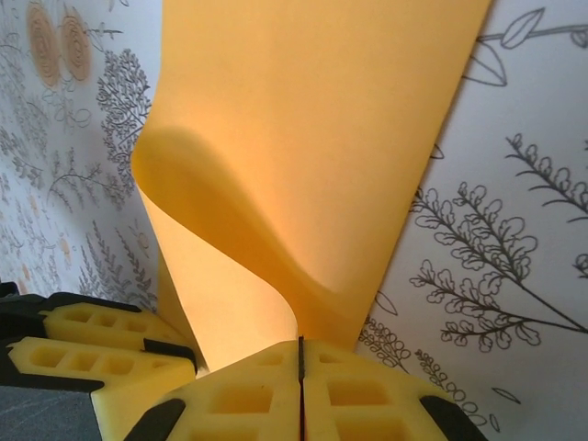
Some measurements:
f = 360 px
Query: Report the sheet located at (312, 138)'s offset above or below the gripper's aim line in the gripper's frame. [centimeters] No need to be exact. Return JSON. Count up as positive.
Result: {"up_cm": 5}
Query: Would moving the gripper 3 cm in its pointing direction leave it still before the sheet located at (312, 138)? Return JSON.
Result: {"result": false}
